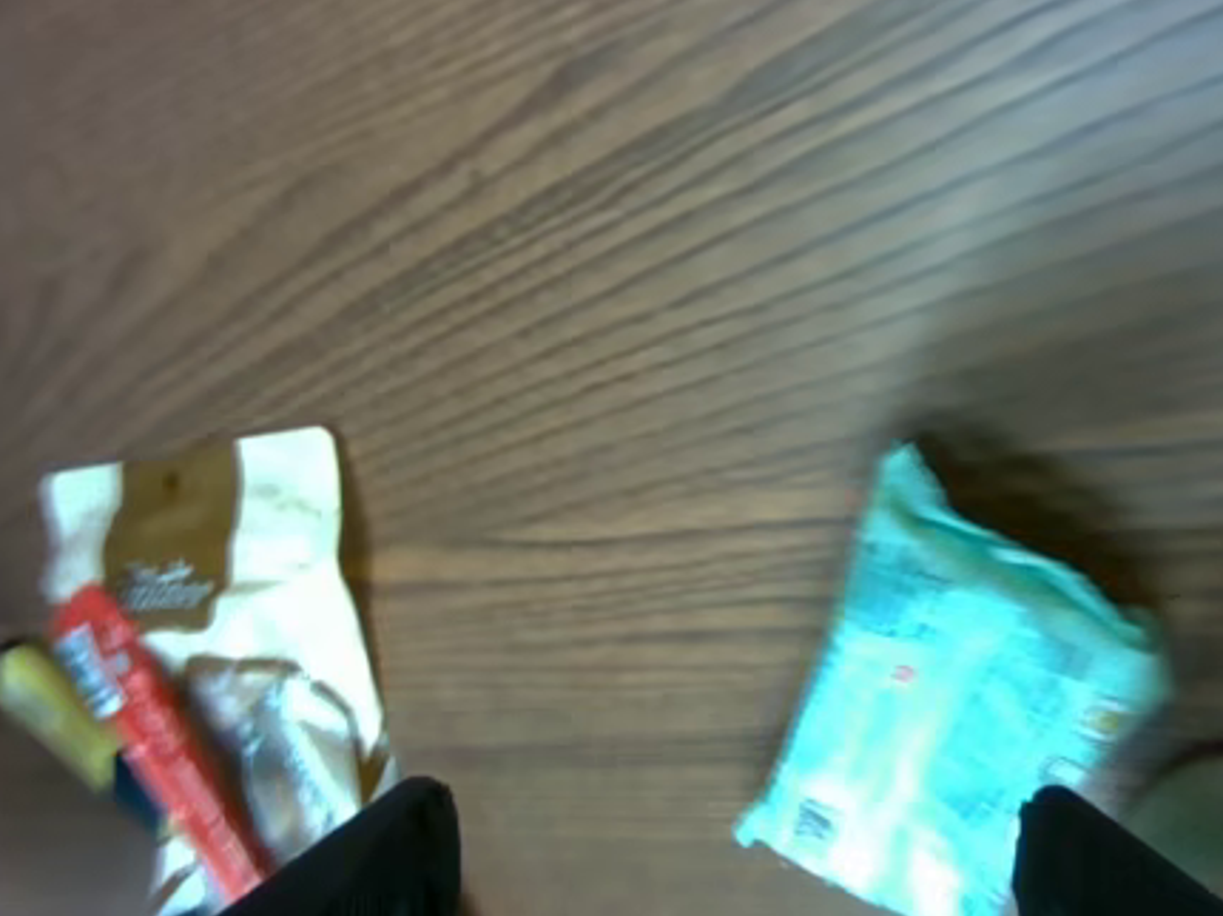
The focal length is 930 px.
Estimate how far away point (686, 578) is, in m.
0.266
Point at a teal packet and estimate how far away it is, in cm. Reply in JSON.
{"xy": [991, 675], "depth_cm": 21.0}
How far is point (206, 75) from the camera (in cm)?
27.9
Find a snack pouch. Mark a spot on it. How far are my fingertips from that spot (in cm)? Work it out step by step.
Where the fingertips would meet: pixel (743, 830), depth ≈ 9.5 cm
Snack pouch: pixel (200, 533), depth ≈ 31.3 cm
Ahead = object depth - fingertip depth = 31.3 - 9.5 = 21.8 cm
Right of the fingertips ≈ -18.6 cm
Down from the fingertips ≈ -2.1 cm
Distance = √(ahead² + right² + down²) = √(21.8² + (-18.6)² + (-2.1)²) = 28.7 cm
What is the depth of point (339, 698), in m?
0.317
